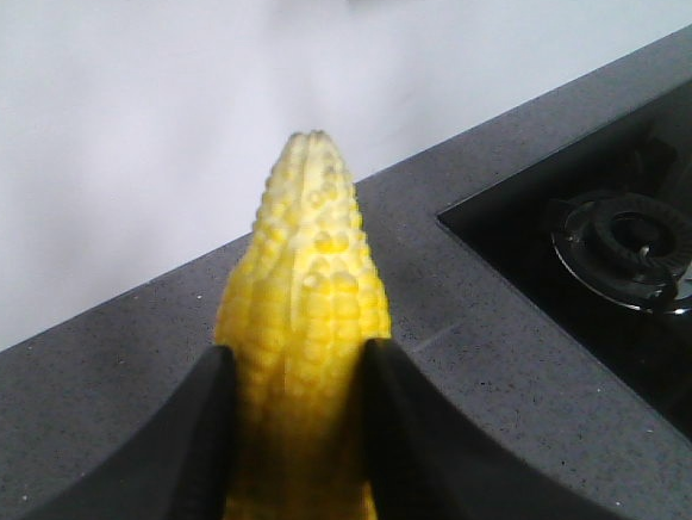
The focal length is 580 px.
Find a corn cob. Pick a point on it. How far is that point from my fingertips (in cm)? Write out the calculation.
Where the fingertips would meet: pixel (298, 381), depth ~ 12.0 cm
Corn cob: pixel (304, 301), depth ~ 10.6 cm
Ahead = object depth - fingertip depth = 10.6 - 12.0 = -1.4 cm
Right of the fingertips ~ 0.1 cm
Down from the fingertips ~ -1.8 cm
Straight-line distance = sqrt(ahead**2 + right**2 + down**2) = sqrt((-1.4)**2 + 0.1**2 + (-1.8)**2) = 2.3 cm
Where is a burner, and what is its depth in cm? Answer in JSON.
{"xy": [624, 243], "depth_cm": 63.9}
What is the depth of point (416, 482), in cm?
7.0
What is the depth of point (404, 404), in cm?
8.5
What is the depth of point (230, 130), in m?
0.574
